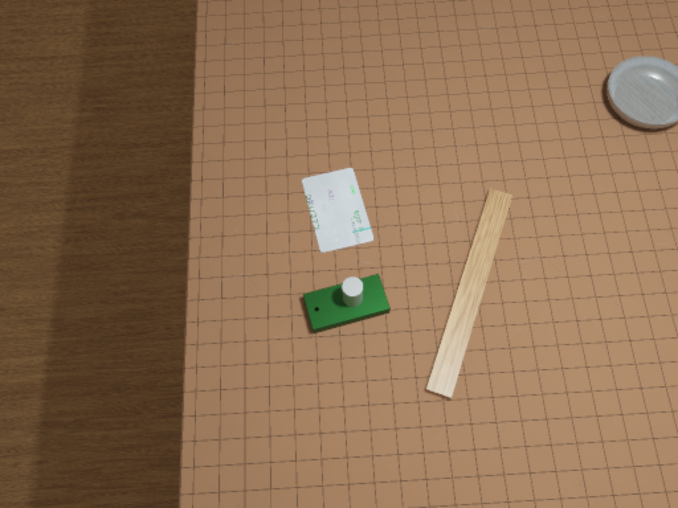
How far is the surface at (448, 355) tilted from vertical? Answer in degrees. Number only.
90

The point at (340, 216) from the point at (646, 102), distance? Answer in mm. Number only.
347

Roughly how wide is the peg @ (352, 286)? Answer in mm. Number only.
19

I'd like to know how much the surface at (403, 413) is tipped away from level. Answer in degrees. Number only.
0

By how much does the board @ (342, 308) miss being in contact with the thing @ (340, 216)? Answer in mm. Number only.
39

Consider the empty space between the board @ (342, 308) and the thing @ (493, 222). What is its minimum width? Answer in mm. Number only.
53

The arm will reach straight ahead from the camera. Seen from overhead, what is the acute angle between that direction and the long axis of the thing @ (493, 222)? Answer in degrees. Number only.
23

